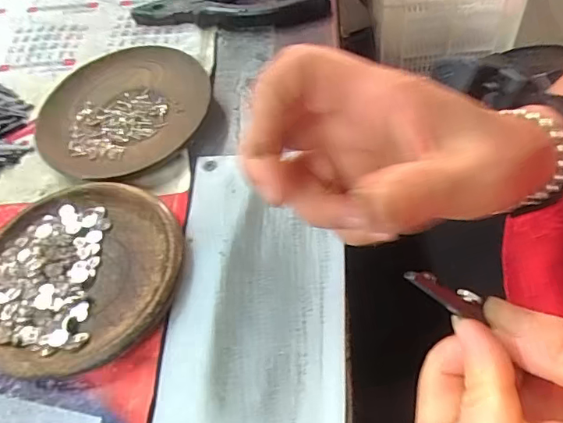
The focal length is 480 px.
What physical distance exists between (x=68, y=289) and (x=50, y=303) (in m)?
0.010

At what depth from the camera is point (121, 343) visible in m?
0.259

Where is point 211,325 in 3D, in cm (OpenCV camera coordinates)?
(-3.5, 6.0, 26.5)

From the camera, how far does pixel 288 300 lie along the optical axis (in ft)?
0.867

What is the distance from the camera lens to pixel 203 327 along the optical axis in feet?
0.872

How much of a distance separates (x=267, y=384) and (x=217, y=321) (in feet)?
0.144

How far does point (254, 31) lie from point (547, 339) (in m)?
0.325

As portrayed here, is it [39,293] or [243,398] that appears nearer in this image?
[243,398]

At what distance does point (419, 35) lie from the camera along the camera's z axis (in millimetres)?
1112

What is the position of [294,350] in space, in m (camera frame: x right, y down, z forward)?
(0.008, 0.071, 0.250)

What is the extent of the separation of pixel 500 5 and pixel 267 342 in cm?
106.8

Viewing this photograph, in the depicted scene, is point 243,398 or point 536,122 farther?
point 243,398

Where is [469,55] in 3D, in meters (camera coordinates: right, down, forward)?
(0.480, -0.398, 1.165)

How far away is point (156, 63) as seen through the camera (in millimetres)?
378

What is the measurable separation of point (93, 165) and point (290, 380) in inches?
7.74

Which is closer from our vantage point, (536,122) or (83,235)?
(536,122)

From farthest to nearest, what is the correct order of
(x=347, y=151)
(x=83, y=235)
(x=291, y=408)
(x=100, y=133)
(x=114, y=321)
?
(x=100, y=133), (x=83, y=235), (x=114, y=321), (x=291, y=408), (x=347, y=151)

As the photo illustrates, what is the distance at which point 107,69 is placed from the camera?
0.383 m

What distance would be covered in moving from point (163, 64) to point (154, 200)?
0.125 m

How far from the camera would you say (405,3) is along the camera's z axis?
3.410 feet

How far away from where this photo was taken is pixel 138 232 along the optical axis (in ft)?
0.997

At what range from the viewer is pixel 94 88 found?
0.378 meters

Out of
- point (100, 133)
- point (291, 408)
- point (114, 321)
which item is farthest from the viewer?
point (100, 133)
